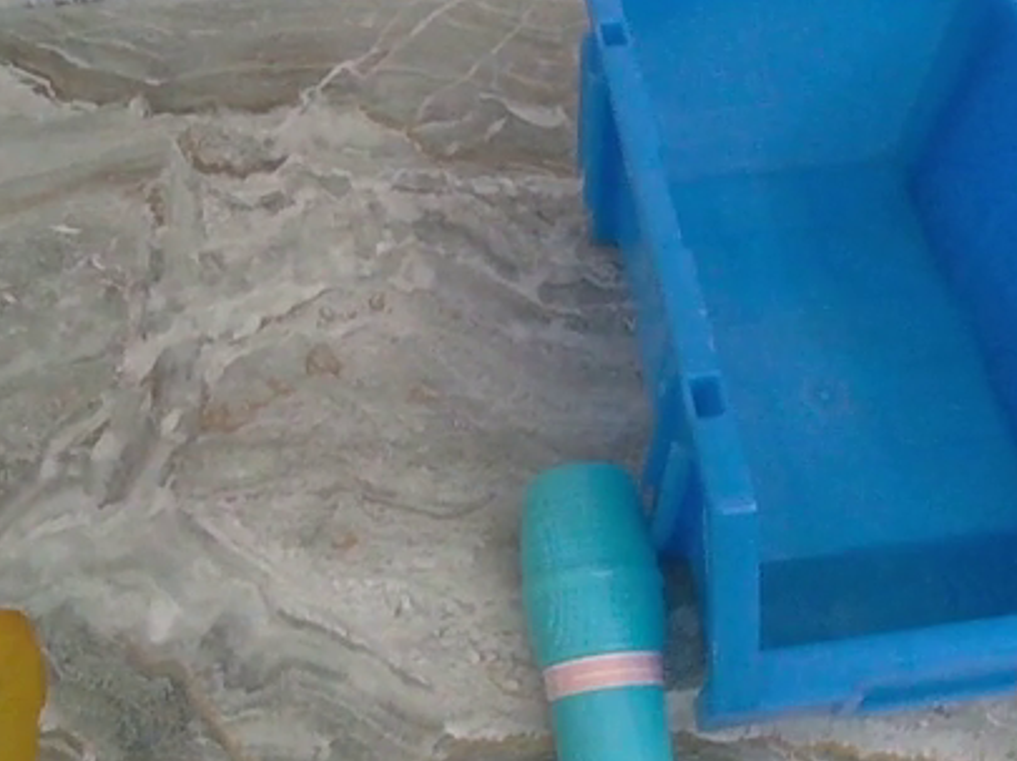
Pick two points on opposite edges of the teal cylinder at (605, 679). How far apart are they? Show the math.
Actual span ~ 3.4 cm
Opposite edges: (545, 685), (660, 674)
Apparent span = sqrt((660 - 545)**2 + (685 - 674)**2) = 116 px
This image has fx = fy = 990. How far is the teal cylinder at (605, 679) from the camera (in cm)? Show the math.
Depth = focal length * actual span / apparent span = 990 * 3.4 / 116 = 29.0 cm
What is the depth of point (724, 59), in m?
0.373
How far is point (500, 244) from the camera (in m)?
0.419
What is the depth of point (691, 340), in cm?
26.2
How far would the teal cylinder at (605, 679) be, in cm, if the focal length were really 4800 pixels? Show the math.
Depth = focal length * actual span / apparent span = 4800 * 3.4 / 116 = 140.7 cm
